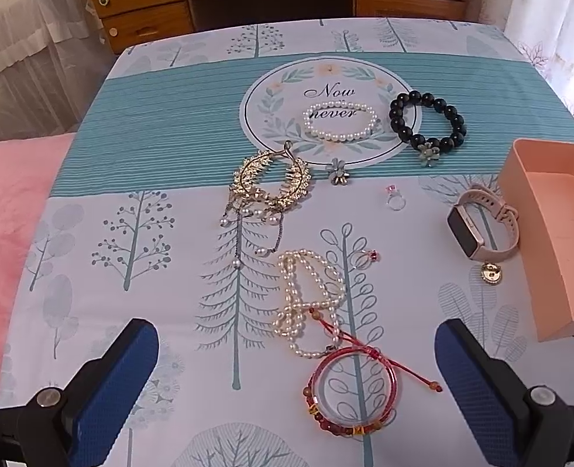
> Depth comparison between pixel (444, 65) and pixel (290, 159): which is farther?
pixel (444, 65)
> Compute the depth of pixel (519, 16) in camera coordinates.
55.9 cm
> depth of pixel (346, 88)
40.1 cm
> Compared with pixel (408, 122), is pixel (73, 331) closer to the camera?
yes
